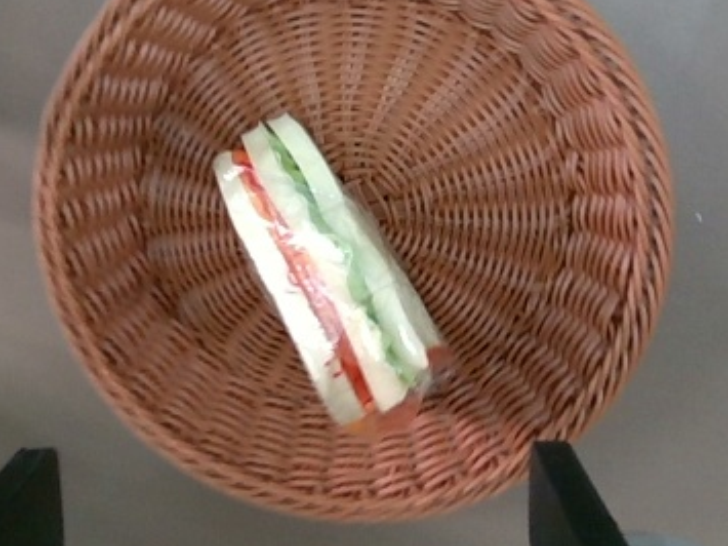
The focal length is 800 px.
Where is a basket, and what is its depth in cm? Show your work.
Position in the image: (587, 70)
Endpoints: (88, 372), (619, 45)
Span in the image = √((619 - 88)² + (372 - 45)²) = 624 px
Actual span ≈ 29.2 cm
Distance from the camera = focal length · actual span / span in the image = 800 · 29.2 / 624 = 37.4 cm
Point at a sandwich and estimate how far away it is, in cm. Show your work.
Position in the image: (327, 274)
Endpoints: (272, 301), (380, 246)
Span in the image = √((380 - 272)² + (301 - 246)²) = 121 px
Actual span ≈ 5.1 cm
Distance from the camera = focal length · actual span / span in the image = 800 · 5.1 / 121 = 33.7 cm
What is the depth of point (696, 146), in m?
0.399
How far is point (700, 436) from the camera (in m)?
0.425
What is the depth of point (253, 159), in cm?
37.2
